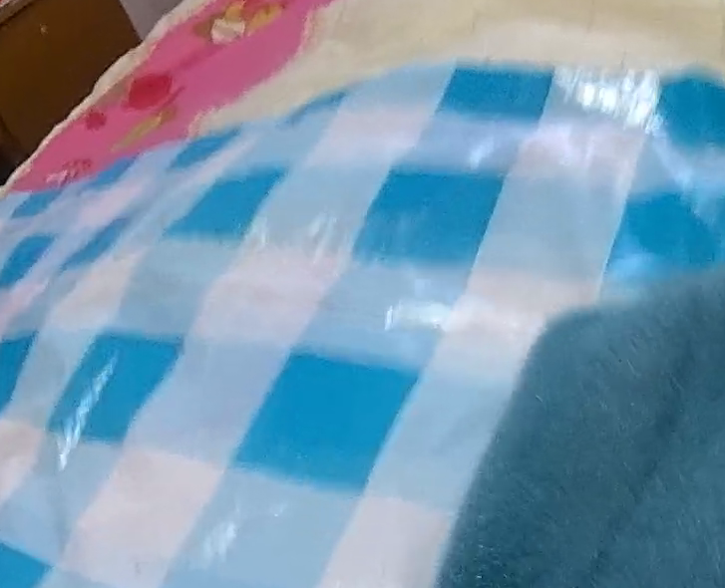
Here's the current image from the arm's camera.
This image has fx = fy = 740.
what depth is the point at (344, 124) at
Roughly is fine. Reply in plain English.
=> It's about 0.40 m away.
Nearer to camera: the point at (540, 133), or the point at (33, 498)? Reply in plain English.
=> Looks like the point at (33, 498).
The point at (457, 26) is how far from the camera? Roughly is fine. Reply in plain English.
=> It's roughly 0.49 m from the lens.
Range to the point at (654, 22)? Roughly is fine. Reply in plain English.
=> Depth: 0.41 m.
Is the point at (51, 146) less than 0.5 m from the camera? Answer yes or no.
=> No
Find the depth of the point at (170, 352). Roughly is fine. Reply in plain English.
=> I'd estimate 0.32 m.
